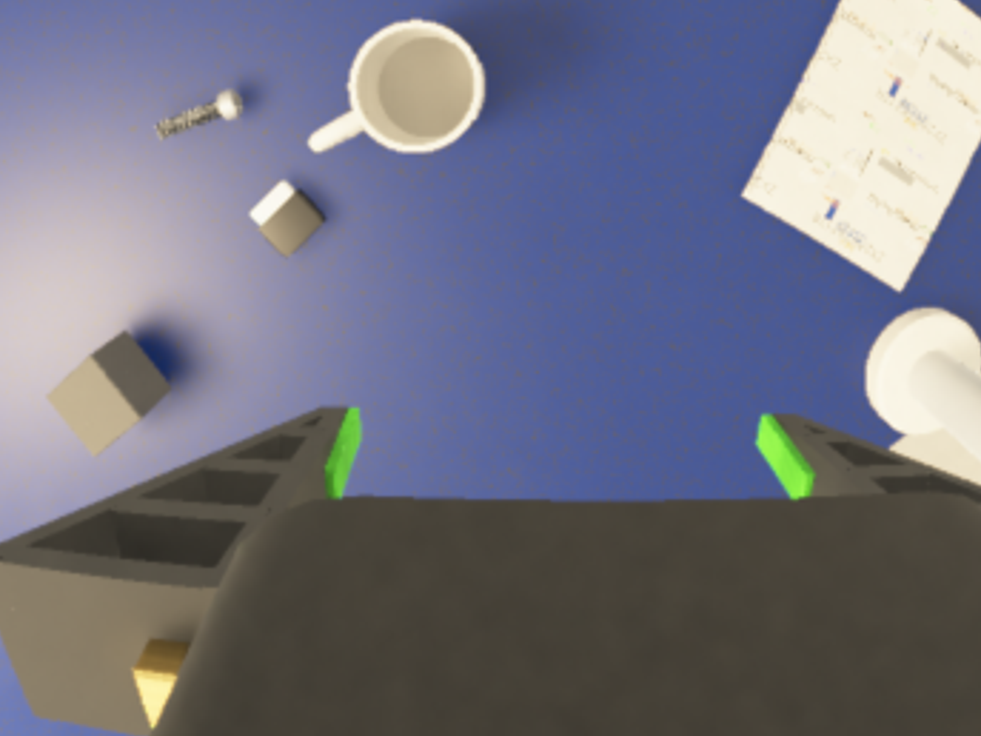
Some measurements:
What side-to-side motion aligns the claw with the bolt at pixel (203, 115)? About 191 mm left.
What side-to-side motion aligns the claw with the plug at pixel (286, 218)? About 140 mm left.
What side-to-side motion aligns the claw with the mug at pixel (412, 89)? About 61 mm left.
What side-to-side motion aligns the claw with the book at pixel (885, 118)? About 237 mm right.
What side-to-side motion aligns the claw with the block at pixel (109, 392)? About 260 mm left.
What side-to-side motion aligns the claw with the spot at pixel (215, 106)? About 183 mm left.
